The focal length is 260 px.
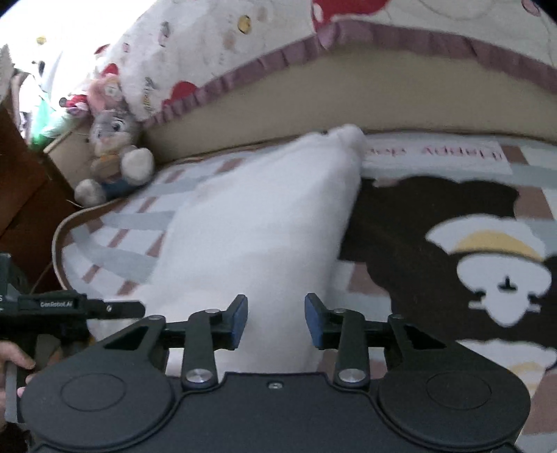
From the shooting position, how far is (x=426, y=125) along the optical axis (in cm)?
41.8

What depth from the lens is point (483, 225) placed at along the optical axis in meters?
0.23

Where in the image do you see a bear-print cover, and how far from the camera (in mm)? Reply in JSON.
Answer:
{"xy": [243, 45], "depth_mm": 466}

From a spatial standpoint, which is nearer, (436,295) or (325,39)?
(436,295)

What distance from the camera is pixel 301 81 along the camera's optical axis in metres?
0.48

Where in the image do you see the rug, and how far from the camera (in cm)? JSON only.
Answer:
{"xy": [487, 265], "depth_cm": 19.4}

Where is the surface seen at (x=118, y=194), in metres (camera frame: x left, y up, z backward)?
(0.558, 0.154, -0.809)

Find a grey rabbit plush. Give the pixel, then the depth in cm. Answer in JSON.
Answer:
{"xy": [115, 150], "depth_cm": 77.3}

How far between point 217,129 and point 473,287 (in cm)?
71.6

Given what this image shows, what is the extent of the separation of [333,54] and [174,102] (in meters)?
0.51

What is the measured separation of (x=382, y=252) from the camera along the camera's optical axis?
0.26 m

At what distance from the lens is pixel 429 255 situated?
0.23 m

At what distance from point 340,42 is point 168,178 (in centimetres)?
59.4

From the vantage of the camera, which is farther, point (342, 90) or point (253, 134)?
point (253, 134)

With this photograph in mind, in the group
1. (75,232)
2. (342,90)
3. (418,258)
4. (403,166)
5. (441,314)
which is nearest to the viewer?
(441,314)

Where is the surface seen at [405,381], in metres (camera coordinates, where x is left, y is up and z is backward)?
(-0.033, -0.035, -0.050)

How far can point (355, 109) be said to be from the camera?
47.5cm

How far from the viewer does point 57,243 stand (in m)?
0.57

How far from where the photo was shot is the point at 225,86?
572 millimetres

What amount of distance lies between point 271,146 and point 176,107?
373 millimetres
